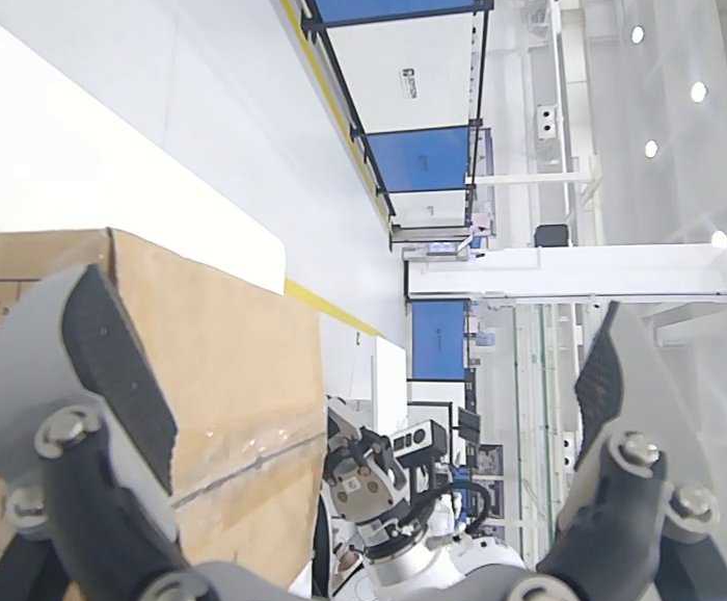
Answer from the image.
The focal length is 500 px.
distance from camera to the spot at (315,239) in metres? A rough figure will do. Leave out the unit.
3.3
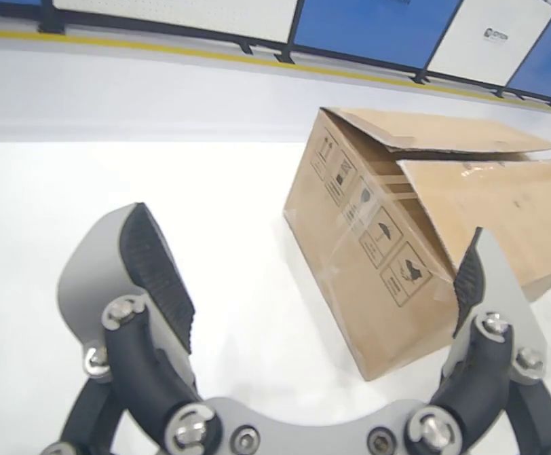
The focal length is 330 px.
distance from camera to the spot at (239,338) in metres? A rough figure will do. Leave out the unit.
0.3
